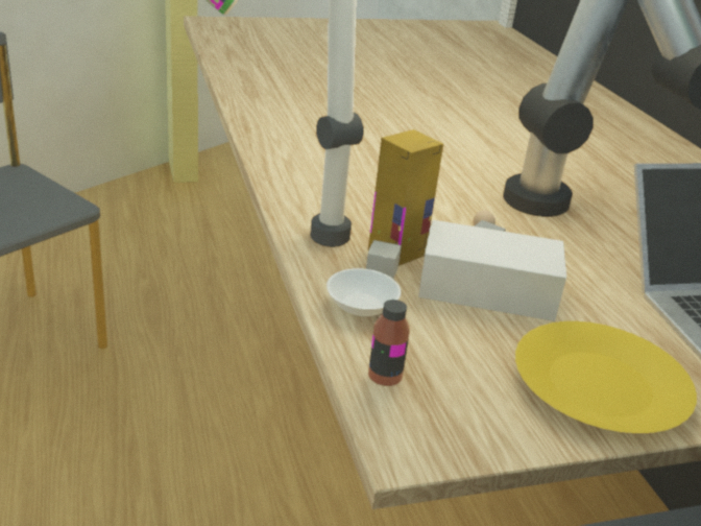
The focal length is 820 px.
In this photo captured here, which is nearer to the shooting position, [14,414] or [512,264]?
[512,264]

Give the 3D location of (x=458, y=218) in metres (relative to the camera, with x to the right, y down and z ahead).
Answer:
(0.195, -0.080, 1.493)

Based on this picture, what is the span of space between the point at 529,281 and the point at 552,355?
11.9cm

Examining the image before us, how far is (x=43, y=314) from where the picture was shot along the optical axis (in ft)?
8.420

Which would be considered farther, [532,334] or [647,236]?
[647,236]

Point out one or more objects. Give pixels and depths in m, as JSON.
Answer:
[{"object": "box", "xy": [406, 192], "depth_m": 1.255}, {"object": "plate", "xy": [605, 377], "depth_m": 1.118}, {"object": "bowl", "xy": [362, 291], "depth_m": 1.242}]

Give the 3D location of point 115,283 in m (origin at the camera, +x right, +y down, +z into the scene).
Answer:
(-0.793, 0.069, 2.756)

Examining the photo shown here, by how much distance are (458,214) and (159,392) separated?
1.174m

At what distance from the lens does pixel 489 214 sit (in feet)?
4.703

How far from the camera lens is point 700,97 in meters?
1.307

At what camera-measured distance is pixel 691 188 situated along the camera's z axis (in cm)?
133.7

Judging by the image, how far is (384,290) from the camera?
48.55 inches

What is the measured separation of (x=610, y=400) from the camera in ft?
3.530

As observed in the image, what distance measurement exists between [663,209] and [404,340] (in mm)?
552

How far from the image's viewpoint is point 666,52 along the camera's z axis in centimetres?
133.5

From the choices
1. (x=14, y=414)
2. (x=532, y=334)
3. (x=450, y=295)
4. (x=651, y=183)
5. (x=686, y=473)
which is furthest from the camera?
(x=14, y=414)

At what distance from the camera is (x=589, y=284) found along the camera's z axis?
1.335 meters

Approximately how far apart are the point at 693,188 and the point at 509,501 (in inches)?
41.10
